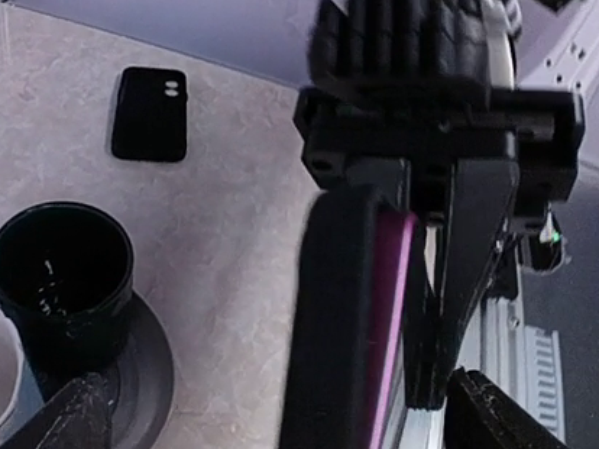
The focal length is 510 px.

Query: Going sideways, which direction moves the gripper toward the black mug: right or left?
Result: left
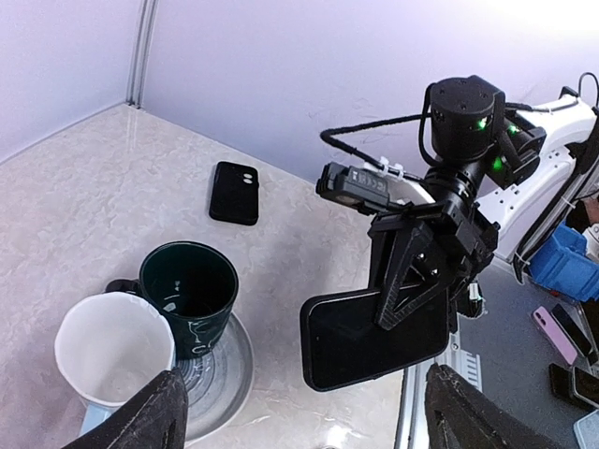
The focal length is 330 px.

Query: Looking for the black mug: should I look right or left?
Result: left
